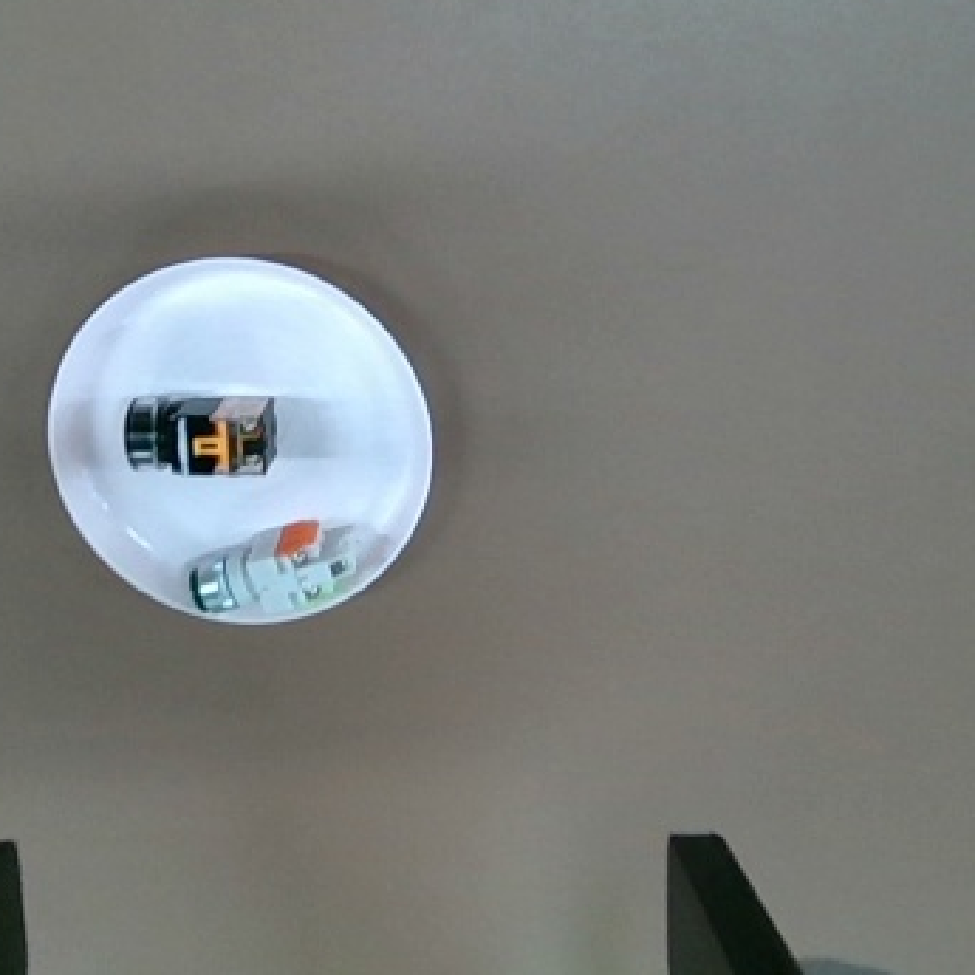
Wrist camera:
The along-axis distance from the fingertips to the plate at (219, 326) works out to 14.3 inches.
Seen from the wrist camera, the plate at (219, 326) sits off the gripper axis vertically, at 3.2 inches up.
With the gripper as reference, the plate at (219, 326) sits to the left.
